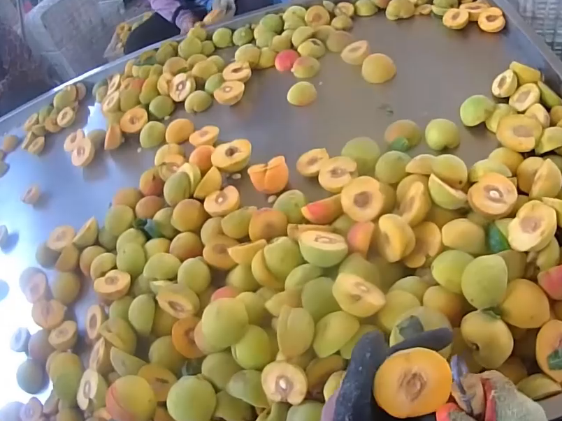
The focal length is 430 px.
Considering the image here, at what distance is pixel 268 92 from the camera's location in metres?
0.908

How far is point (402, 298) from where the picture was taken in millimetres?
457

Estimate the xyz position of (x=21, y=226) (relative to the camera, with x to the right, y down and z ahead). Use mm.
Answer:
(-634, 32, 903)

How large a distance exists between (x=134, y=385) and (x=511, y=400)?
0.407 m

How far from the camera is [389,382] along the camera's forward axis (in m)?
0.324

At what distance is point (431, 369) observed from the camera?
317mm

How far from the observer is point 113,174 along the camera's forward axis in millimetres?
928

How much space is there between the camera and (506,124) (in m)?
0.590

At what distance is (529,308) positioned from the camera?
1.245 feet

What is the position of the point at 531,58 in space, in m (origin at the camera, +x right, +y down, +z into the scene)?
(0.489, -0.314, 0.710)

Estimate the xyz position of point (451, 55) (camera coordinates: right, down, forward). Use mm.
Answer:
(350, -331, 810)

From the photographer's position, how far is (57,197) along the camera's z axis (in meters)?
0.947

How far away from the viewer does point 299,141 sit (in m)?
0.750

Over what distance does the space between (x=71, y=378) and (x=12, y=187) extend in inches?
27.71

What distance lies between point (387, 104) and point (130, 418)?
0.660 metres
